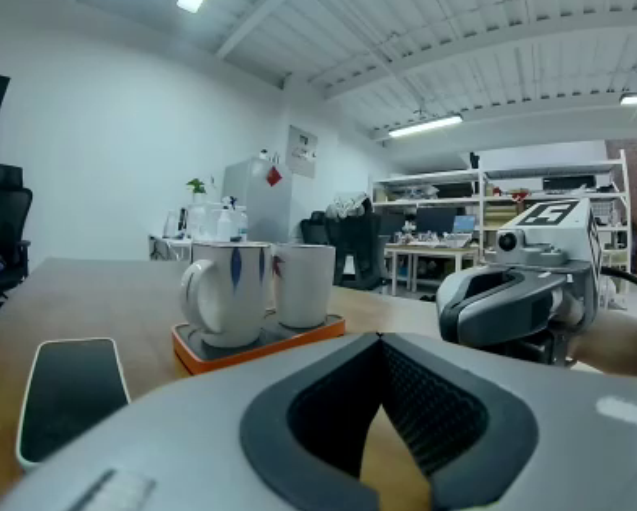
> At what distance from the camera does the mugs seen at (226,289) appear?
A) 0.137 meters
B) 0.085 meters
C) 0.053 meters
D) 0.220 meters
D) 0.220 meters
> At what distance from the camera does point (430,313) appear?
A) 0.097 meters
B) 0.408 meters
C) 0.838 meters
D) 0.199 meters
B) 0.408 meters
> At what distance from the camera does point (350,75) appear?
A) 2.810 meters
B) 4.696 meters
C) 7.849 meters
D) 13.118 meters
A) 2.810 meters
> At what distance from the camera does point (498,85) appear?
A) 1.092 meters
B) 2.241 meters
B) 2.241 meters
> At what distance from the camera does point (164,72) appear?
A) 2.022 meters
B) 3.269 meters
A) 2.022 meters
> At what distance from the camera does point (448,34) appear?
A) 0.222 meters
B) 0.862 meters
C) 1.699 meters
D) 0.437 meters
C) 1.699 meters
